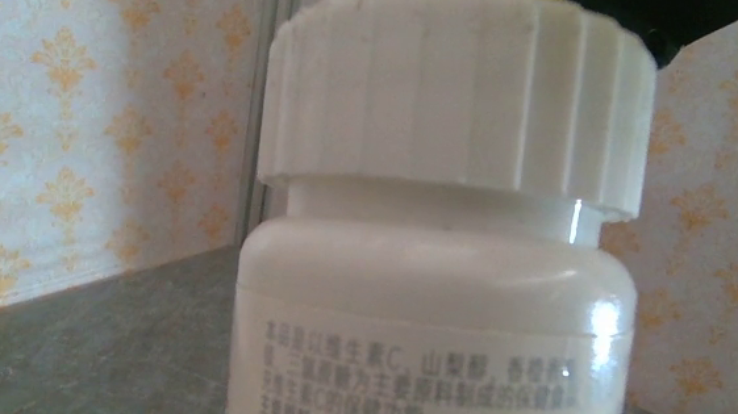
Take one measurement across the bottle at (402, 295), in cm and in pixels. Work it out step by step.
True span ≈ 4.4 cm
Edge pixels: (239, 281), (633, 315)
Span in the image = √((633 − 239)² + (315 − 281)²) = 395 px
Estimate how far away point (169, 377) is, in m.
0.44
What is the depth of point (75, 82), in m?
0.47
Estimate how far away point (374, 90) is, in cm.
4.9
